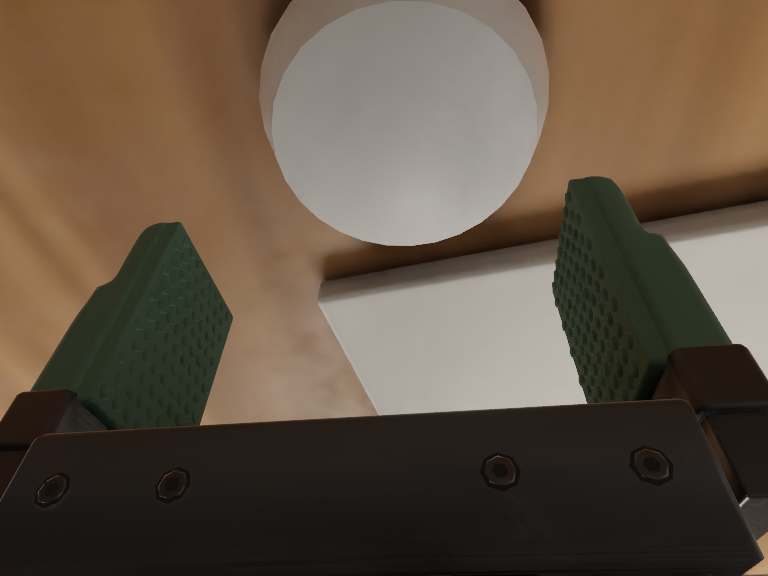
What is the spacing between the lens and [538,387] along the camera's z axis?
25.8 centimetres

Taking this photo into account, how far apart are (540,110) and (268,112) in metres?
0.078

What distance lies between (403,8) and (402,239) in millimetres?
70

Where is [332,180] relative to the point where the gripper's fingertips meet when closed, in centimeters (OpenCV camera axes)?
(-1.3, -2.3, 1.0)

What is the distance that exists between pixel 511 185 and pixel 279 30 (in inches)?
3.14

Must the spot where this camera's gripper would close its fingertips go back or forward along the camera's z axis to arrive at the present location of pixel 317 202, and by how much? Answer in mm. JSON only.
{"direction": "forward", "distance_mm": 21}

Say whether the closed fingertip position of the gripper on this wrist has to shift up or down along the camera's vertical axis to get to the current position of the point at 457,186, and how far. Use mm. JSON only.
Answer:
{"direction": "up", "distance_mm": 21}

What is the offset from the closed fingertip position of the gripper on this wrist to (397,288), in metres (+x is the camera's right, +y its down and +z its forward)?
(0.008, 0.008, 0.076)

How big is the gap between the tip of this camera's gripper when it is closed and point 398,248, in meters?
0.078

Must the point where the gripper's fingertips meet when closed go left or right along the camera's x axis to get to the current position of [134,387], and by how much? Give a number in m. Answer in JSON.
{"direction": "left", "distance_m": 0.049}

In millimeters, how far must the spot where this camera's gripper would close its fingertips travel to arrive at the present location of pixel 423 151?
32

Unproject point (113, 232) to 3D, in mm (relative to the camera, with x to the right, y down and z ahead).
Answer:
(-115, -24, 205)

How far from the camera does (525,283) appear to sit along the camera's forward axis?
202 millimetres

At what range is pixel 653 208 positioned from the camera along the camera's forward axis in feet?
0.627

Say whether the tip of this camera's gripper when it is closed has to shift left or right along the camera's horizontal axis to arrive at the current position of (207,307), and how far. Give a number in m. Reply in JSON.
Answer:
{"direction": "left", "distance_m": 0.047}

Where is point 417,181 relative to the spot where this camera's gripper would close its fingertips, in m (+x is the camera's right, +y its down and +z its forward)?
(0.011, -0.022, 0.008)

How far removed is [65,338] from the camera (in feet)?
0.321

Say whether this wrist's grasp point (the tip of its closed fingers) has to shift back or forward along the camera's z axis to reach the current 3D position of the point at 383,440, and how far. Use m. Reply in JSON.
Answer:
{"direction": "back", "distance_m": 0.066}

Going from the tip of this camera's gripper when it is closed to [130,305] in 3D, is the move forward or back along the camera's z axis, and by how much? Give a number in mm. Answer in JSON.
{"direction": "back", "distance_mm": 28}

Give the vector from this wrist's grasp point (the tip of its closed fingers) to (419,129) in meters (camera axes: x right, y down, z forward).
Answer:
(0.011, -0.034, -0.003)
